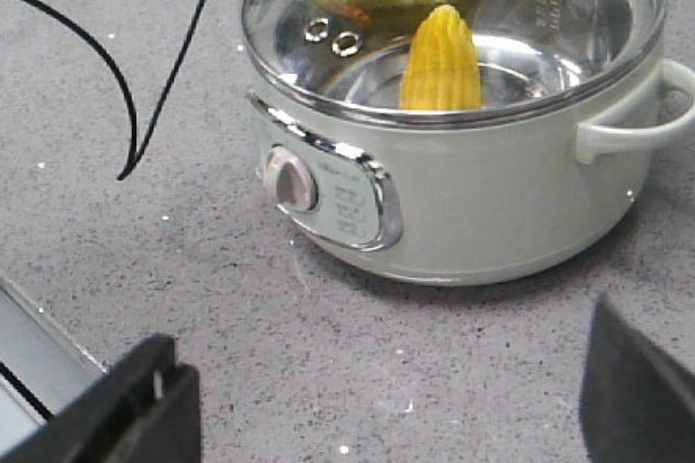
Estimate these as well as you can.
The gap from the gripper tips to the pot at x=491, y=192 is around 10.7 inches.
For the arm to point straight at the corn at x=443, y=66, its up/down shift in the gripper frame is 1.3 inches down.
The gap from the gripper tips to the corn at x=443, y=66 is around 14.3 inches.
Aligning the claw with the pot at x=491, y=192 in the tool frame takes 2.2 inches right and 2.8 inches down.
